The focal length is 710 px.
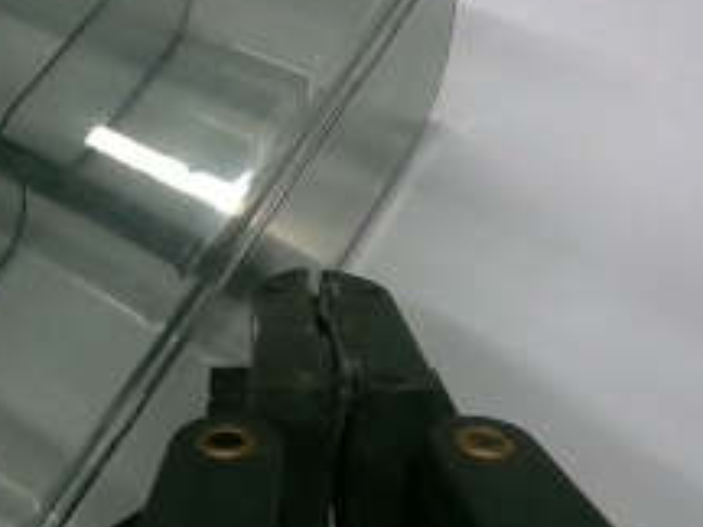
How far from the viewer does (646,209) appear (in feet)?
0.464

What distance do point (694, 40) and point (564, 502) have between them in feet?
0.416

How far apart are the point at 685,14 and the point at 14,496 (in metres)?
0.166

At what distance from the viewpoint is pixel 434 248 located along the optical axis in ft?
0.457

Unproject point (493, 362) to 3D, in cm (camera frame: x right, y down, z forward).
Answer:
(2.4, 1.8, 12.9)

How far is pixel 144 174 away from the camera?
147 millimetres

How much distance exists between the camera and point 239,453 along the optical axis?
0.219 ft

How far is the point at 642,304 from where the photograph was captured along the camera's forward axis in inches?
5.24

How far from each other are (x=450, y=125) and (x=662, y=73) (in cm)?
4.4

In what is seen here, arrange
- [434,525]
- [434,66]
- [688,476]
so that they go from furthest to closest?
1. [434,66]
2. [688,476]
3. [434,525]

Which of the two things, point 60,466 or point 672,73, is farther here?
point 672,73

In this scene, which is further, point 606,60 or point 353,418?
point 606,60

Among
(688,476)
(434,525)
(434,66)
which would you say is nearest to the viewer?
(434,525)

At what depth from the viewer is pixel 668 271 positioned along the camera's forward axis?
13.6 centimetres

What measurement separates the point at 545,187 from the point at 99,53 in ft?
0.342

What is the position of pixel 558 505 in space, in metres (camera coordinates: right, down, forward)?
(0.017, 0.021, 0.063)

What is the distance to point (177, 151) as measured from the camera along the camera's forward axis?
0.492ft

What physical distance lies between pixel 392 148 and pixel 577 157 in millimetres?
36

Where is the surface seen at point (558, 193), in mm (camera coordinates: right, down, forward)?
(39, -13, 144)

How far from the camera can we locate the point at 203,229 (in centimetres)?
14.1

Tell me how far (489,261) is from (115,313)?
0.073 metres

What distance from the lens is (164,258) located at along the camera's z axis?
0.455ft
